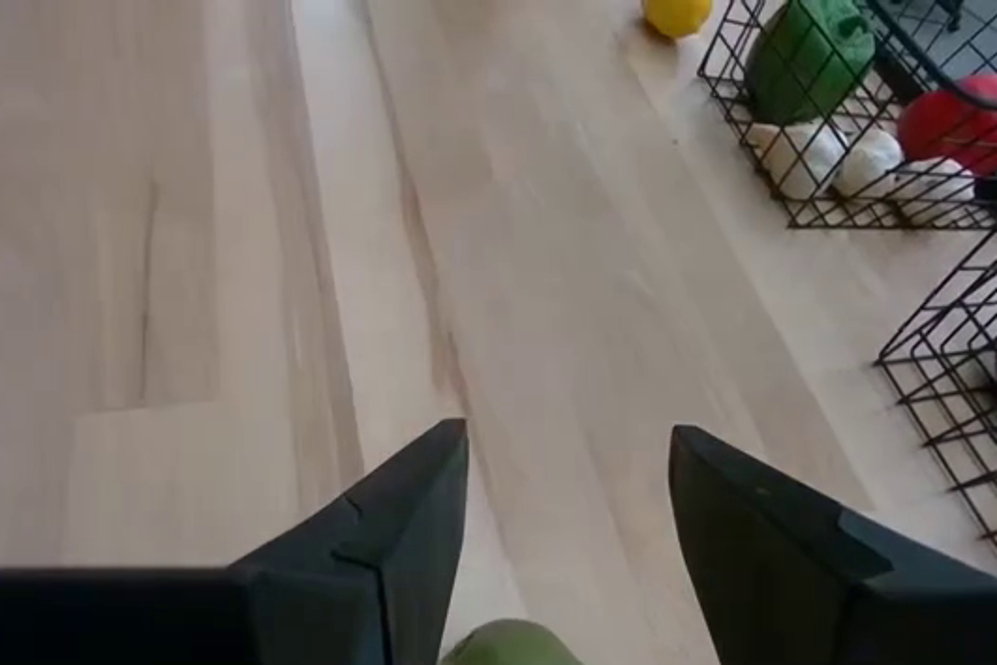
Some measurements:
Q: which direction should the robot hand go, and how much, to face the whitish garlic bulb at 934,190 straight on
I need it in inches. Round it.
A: right: 11; up: 0
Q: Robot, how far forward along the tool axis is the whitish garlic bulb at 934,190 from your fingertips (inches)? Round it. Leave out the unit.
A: 13
